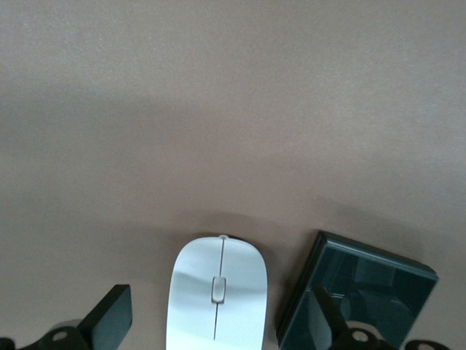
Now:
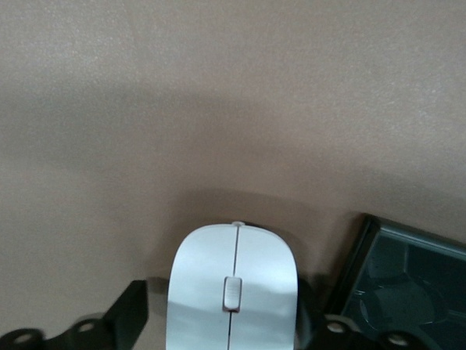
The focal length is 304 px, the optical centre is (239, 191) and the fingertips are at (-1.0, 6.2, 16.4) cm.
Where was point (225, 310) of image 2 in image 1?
[213, 302]
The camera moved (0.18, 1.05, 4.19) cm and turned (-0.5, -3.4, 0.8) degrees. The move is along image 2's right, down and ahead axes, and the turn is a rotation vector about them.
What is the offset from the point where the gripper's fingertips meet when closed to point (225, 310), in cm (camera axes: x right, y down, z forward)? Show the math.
In image 1: (213, 302)
Lens distortion: small
Corrected for the turn = (213, 302) rotated by (0.5, 3.4, -0.8) degrees = (233, 299)
Shift in y = 299 - 310 = -11 px
Pixels from centre = 299 - 191 = 108 px
Depth = (focal length × move down - pixels from centre × move ahead) / shift = (304 × 1.05 - 108 × 4.19) / (-11) = (319.2 - 452.52) / (-11) = -133.32 / (-11) = 12.1 cm
Right of the camera = (x - centre x) × depth / focal length = (225 - 239) × 12.1 / 304 = -0.6 cm
Down from the camera = (y - centre y) × depth / focal length = (310 - 191) × 12.1 / 304 = 4.7 cm
From the fingertips = (right, down, depth) - fingertips = (-0.6, 4.7, 12.1) - (-1.0, 6.2, 16.4) = (0.4, -1.5, -4.3) cm
Would the fingertips close on that exact spot? maybe
